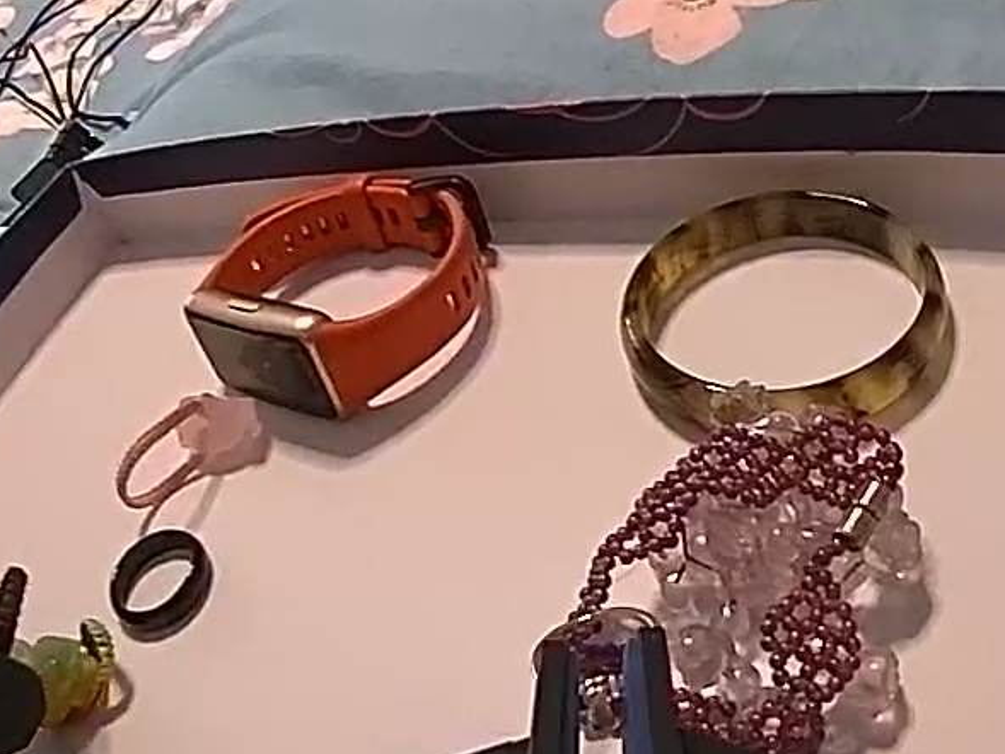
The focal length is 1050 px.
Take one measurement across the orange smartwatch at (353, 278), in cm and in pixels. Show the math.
Real size ≈ 7.0 cm
Edges: (222, 378), (474, 188)
Apparent size = √((474 − 222)² + (378 − 188)²) = 316 px
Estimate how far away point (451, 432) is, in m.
0.20
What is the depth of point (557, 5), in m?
0.44
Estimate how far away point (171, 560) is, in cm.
19.8
